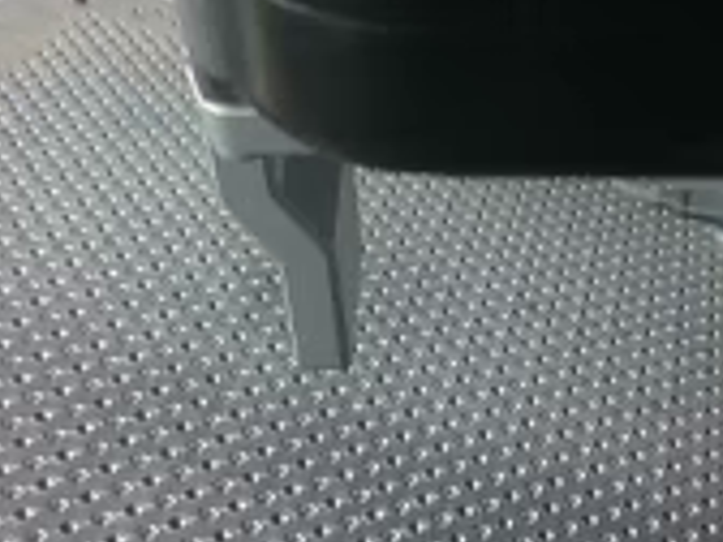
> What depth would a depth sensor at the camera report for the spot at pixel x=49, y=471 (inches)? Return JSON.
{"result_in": 23.5}
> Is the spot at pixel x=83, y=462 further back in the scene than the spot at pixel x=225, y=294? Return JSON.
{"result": false}
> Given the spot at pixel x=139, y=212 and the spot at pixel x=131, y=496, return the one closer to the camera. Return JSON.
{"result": "spot at pixel x=131, y=496"}
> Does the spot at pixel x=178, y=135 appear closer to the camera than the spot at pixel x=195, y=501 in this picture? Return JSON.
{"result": false}
